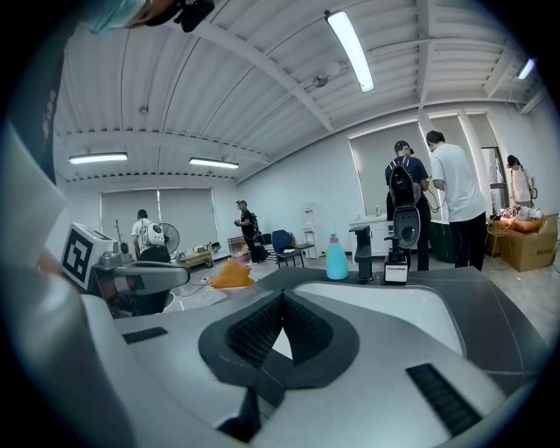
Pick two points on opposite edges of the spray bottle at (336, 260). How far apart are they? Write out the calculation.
Physical size ≈ 17.2 cm
Edges: (336, 234), (336, 280)
Size in pixels = 280 − 234 = 46 px
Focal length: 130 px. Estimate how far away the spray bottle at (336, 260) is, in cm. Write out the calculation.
Depth = focal length × physical size ÷ size in pixels = 130 × 17.2 ÷ 46 = 48.6 cm
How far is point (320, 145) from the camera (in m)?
2.846
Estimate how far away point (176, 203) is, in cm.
343.3
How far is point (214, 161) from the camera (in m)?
2.609
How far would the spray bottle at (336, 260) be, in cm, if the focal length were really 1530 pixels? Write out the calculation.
Depth = focal length × physical size ÷ size in pixels = 1530 × 17.2 ÷ 46 = 572.1 cm
